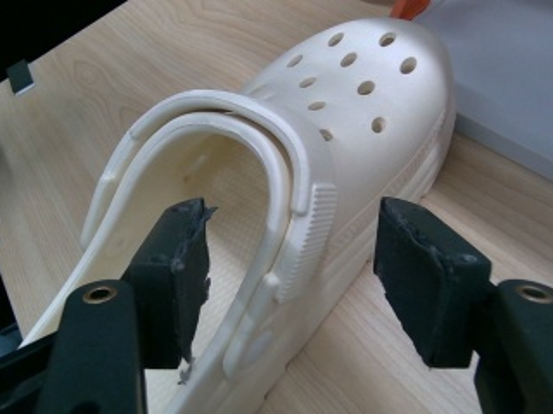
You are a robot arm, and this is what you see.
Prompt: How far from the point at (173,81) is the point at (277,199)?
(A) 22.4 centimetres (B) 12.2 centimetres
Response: (A) 22.4 centimetres

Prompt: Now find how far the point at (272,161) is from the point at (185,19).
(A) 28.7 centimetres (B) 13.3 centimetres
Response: (A) 28.7 centimetres

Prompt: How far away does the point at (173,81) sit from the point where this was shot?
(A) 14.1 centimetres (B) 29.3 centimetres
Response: (B) 29.3 centimetres

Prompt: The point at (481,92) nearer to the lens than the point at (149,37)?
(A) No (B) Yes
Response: (B) Yes

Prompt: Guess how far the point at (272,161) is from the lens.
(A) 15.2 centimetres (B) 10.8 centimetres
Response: (B) 10.8 centimetres

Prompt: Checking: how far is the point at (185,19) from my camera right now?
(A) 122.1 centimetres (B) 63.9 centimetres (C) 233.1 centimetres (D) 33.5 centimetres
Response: (D) 33.5 centimetres

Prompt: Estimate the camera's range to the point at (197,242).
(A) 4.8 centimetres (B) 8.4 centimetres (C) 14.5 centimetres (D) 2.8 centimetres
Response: (B) 8.4 centimetres

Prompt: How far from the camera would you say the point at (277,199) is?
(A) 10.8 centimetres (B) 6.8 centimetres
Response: (A) 10.8 centimetres

